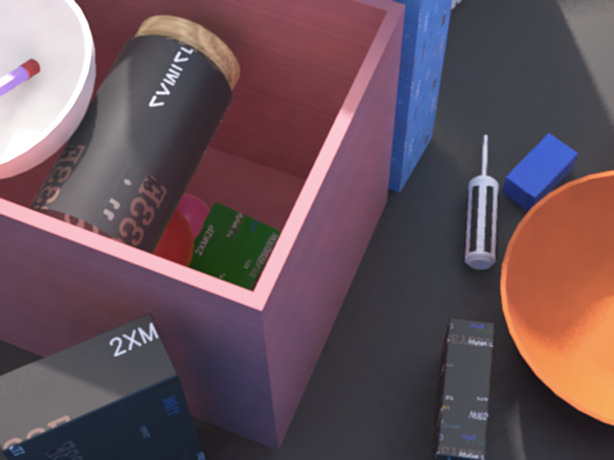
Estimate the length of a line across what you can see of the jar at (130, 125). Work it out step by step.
Actual size ~ 7.0 cm
Opposite edges: (90, 104), (199, 161)
Size in pixels = sqrt((199 - 90)**2 + (161 - 104)**2) = 123 px
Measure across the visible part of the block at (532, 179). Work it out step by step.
Actual size ~ 5.5 cm
Opposite edges: (513, 200), (565, 145)
Size in pixels = sqrt((565 - 513)**2 + (200 - 145)**2) = 76 px
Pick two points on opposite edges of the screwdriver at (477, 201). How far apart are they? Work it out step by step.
Actual size ~ 2.2 cm
Opposite edges: (466, 201), (498, 203)
Size in pixels = sqrt((498 - 466)**2 + (203 - 201)**2) = 32 px
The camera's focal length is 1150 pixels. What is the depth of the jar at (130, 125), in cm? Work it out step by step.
Depth = focal length * actual size / size in pixels = 1150 * 7.0 / 123 = 65.4 cm
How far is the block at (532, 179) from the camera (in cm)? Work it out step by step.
Depth = focal length * actual size / size in pixels = 1150 * 5.5 / 76 = 83.2 cm
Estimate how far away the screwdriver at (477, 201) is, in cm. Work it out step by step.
Depth = focal length * actual size / size in pixels = 1150 * 2.2 / 32 = 79.1 cm
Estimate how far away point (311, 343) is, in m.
0.724
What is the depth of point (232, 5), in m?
0.688
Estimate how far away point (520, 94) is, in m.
0.873
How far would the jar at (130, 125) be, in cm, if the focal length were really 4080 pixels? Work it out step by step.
Depth = focal length * actual size / size in pixels = 4080 * 7.0 / 123 = 232.2 cm
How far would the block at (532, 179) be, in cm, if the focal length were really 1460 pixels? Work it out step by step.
Depth = focal length * actual size / size in pixels = 1460 * 5.5 / 76 = 105.7 cm
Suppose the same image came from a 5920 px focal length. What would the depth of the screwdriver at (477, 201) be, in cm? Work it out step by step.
Depth = focal length * actual size / size in pixels = 5920 * 2.2 / 32 = 407.0 cm
